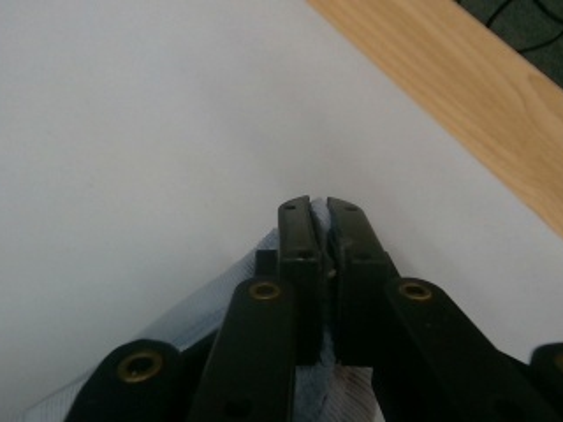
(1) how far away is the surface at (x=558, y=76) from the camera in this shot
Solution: 103.0 centimetres
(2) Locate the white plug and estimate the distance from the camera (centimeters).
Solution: There isn't a white plug in this view.
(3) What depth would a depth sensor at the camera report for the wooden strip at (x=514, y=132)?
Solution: 22.0 centimetres
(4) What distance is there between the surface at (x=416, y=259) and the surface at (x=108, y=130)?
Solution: 15.3 centimetres
